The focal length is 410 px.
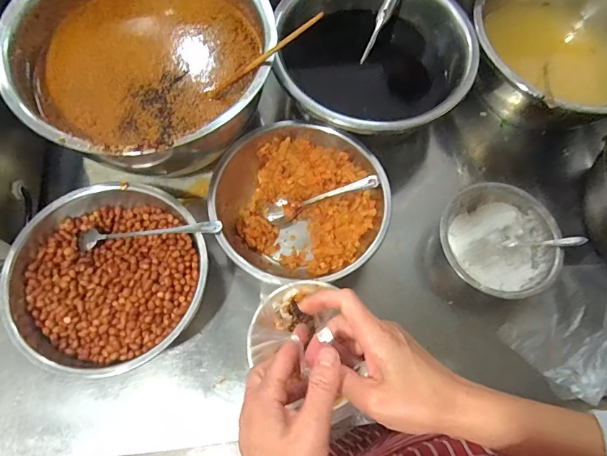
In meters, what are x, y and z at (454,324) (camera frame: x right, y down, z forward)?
(0.194, 0.123, 0.527)

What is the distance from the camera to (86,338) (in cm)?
45.1

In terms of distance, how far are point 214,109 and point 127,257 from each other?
0.210 metres

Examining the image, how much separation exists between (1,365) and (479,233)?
24.22 inches

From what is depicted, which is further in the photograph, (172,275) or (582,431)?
(172,275)

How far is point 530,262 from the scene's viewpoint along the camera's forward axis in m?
0.525

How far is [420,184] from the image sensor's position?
0.586 m

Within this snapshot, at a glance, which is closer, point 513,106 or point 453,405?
point 453,405

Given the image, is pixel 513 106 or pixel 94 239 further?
pixel 513 106

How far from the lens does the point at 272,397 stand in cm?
29.6

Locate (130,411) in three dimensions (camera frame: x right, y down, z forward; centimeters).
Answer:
(-19.9, 21.0, 47.1)

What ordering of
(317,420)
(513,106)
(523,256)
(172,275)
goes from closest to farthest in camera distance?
(317,420) → (172,275) → (523,256) → (513,106)

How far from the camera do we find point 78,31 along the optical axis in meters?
0.544

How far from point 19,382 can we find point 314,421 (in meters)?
0.411

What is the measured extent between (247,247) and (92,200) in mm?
201

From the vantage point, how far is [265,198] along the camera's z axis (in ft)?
1.861

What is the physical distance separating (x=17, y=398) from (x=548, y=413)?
1.775 feet

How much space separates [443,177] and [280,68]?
27.2cm

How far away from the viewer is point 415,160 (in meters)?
0.716

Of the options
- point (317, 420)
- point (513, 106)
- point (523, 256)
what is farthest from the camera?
point (513, 106)

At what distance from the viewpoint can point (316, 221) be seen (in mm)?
557

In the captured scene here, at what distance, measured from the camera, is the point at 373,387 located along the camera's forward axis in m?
0.289

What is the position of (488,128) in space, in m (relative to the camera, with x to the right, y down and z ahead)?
(0.300, -0.162, 0.666)
